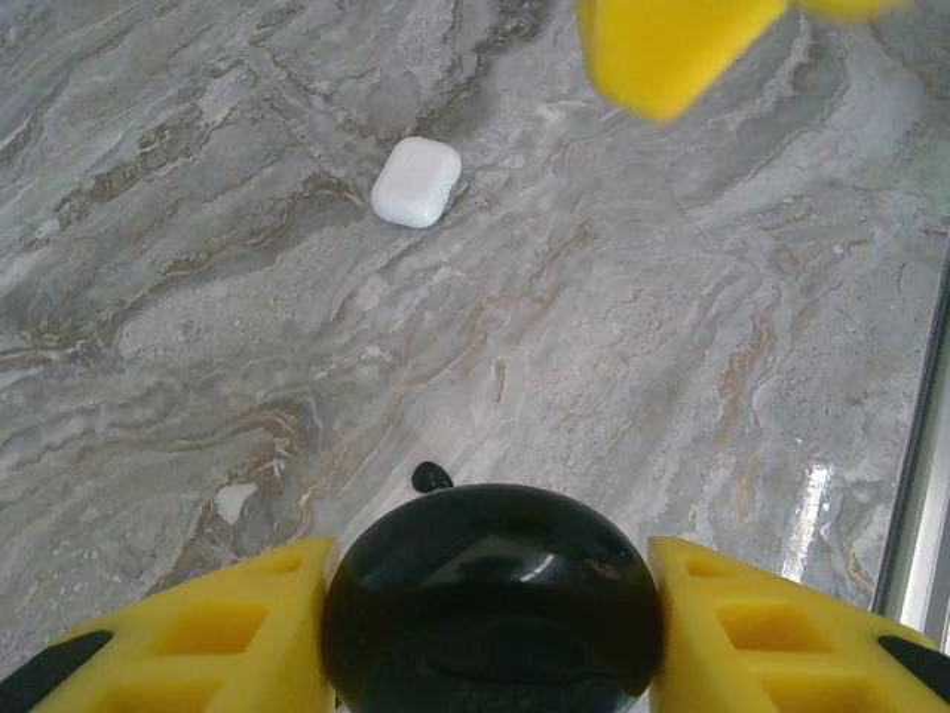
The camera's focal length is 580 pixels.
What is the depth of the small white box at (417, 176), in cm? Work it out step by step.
Physical size ≈ 5.7 cm
Edge pixels: (396, 224), (434, 141)
Apparent size = sqrt((434 - 396)^2 + (224 - 141)^2) = 91 px
Distance from the camera = focal length * physical size / apparent size = 580 * 5.7 / 91 = 36.3 cm
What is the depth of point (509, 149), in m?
0.374
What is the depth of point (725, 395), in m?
0.298
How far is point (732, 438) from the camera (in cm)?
28.9
